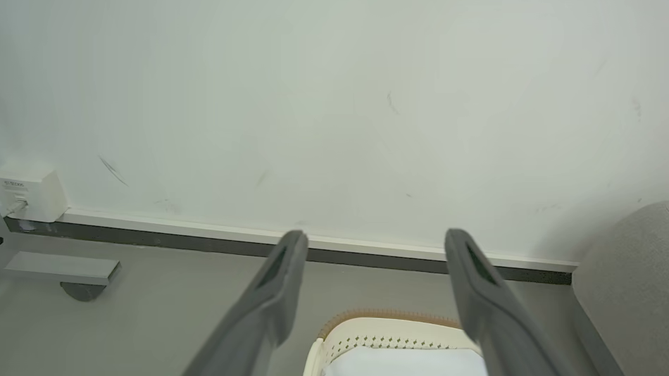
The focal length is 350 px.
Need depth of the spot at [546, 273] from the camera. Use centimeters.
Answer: 75.7 cm.
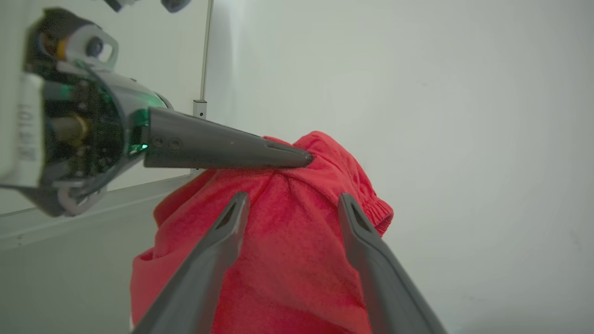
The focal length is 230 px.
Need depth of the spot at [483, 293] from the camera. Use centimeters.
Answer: 50.3 cm.
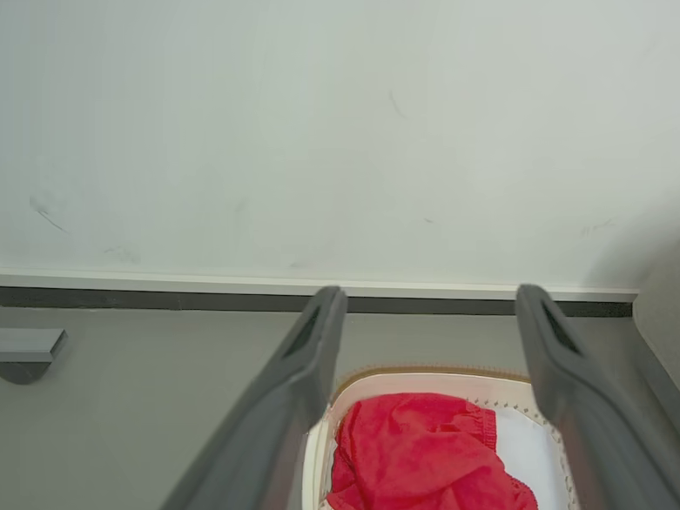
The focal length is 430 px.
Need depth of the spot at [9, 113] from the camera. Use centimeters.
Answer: 58.3 cm.
